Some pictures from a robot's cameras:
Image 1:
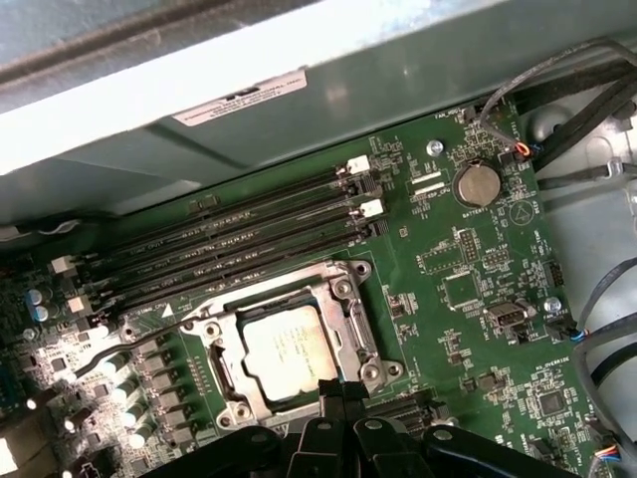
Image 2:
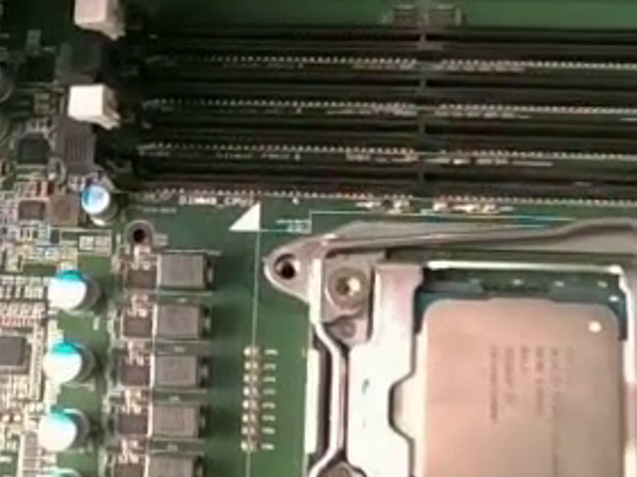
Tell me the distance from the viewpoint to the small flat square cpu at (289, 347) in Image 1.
197 millimetres
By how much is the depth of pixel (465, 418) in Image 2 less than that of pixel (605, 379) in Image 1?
39 millimetres
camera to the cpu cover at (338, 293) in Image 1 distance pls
195 millimetres
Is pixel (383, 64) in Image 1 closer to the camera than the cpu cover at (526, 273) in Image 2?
Yep
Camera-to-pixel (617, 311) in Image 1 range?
214 millimetres
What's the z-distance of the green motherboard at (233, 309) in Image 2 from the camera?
189 millimetres
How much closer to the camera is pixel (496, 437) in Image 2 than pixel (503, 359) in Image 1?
29 millimetres
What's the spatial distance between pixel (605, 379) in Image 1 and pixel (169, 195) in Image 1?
255 millimetres
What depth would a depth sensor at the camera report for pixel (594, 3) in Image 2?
200 millimetres
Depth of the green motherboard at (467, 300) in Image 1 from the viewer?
202 millimetres
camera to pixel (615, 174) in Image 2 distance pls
191 millimetres
